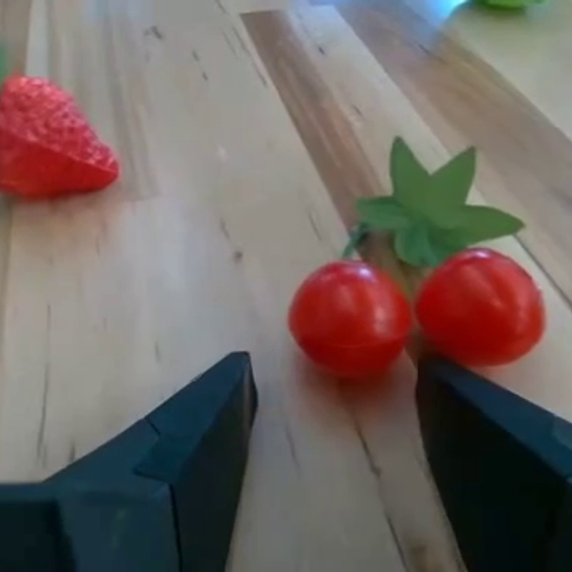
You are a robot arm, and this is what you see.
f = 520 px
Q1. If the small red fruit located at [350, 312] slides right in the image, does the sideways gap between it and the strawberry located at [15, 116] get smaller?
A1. no

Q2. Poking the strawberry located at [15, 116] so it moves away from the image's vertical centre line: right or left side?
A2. right

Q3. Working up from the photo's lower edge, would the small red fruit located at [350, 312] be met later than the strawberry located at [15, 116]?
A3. no

